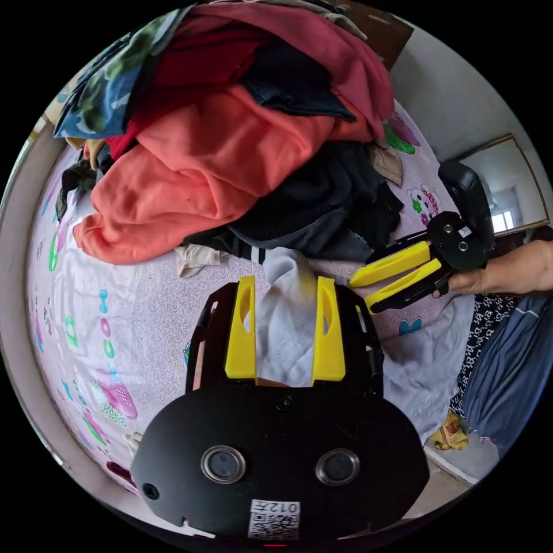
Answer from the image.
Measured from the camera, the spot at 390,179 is 220 mm away.
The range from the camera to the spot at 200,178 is 135 mm.
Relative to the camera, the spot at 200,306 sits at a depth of 201 mm.
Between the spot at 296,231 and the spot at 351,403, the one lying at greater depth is the spot at 296,231.
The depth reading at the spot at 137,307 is 191 mm.
